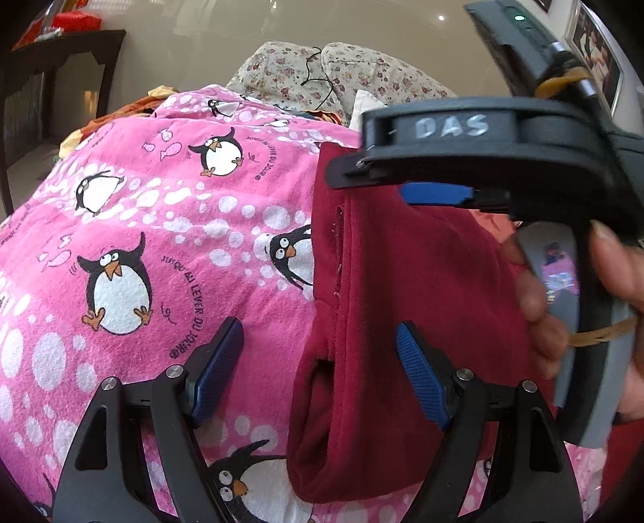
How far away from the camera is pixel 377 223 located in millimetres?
145

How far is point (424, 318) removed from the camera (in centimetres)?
13.1

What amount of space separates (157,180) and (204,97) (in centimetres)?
23.3

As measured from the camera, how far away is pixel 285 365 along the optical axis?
11.0cm

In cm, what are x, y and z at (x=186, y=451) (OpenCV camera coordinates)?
(-3.3, 4.7, 4.1)

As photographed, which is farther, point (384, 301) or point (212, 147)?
point (212, 147)

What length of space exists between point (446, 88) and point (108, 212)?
1060 mm

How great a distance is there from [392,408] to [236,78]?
3.057 ft

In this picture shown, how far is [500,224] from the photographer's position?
73.5cm

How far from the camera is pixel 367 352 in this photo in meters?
0.105

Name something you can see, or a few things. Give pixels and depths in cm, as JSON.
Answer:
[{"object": "pink penguin blanket", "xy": [160, 241], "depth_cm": 11.7}, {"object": "dark red garment", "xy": [402, 305], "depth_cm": 13.0}]

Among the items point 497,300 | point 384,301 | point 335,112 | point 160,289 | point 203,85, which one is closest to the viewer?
point 160,289

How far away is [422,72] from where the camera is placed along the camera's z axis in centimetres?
66.7

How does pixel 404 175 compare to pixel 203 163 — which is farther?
pixel 203 163

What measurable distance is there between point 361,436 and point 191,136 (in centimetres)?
24.1

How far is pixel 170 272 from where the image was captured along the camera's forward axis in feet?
0.352

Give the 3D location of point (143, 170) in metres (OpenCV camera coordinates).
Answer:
(-0.145, -0.075, 0.157)

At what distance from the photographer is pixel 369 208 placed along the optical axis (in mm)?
146
